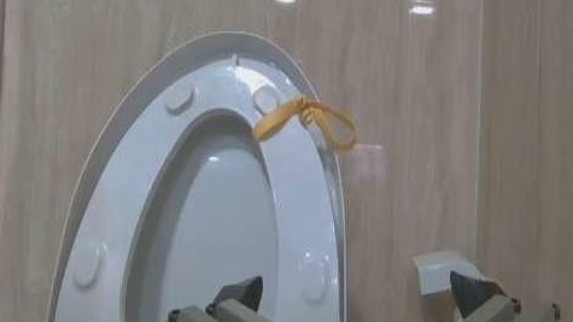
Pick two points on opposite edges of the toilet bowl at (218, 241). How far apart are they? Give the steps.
True size ≈ 37.4 cm
Opposite edges: (63, 241), (343, 241)
Apparent size = 343 − 63 = 280 px
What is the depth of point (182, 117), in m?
0.568
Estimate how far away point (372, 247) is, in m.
0.667
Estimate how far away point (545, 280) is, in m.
0.458
